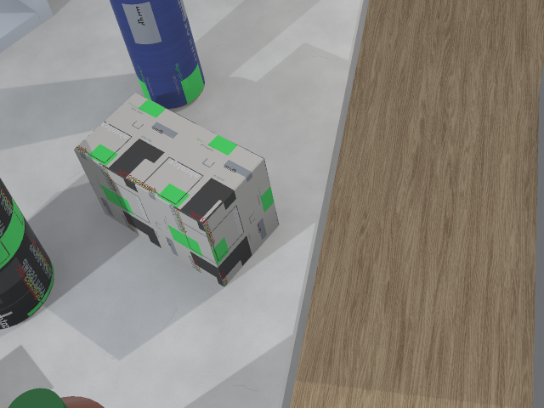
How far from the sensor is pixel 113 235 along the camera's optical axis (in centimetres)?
64.5

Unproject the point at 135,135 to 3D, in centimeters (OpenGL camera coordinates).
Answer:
(-9.5, 4.8, -59.8)

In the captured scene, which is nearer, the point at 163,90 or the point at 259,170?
the point at 259,170

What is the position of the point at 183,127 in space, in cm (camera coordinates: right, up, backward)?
(-6.2, 5.3, -59.6)

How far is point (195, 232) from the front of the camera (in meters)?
0.562

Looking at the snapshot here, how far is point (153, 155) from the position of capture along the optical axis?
584 mm

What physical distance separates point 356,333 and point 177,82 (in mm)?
980

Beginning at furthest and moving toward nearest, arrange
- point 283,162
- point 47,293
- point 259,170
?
point 283,162
point 47,293
point 259,170

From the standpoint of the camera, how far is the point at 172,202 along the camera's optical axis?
21.91 inches

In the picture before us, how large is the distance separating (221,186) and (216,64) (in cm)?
21.6

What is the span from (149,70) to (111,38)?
0.407 feet

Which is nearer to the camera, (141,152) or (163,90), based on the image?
(141,152)

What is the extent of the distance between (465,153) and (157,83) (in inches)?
48.00

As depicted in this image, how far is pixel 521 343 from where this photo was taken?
1524 millimetres

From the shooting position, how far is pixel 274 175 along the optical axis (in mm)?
659

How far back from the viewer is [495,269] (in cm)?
162.3

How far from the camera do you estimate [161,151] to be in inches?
23.03

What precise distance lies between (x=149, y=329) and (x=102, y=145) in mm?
131

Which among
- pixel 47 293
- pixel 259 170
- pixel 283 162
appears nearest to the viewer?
pixel 259 170

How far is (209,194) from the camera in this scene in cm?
55.7

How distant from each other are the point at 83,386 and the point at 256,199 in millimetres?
170

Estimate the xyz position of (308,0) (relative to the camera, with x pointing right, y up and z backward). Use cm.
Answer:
(3.3, 18.5, -77.9)
